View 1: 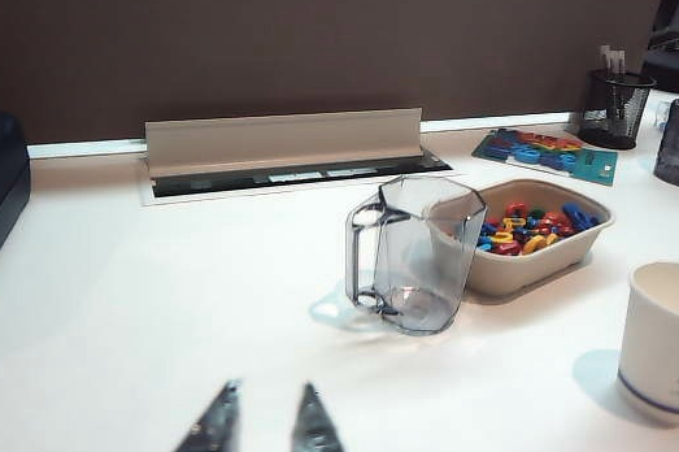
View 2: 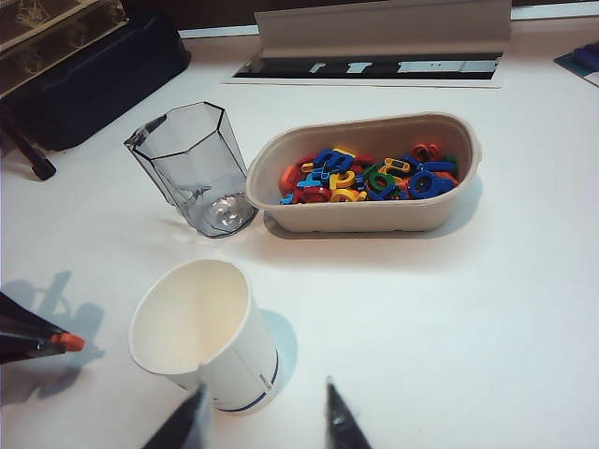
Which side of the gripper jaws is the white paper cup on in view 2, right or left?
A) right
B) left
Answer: B) left
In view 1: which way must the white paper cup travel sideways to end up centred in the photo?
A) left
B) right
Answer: A) left
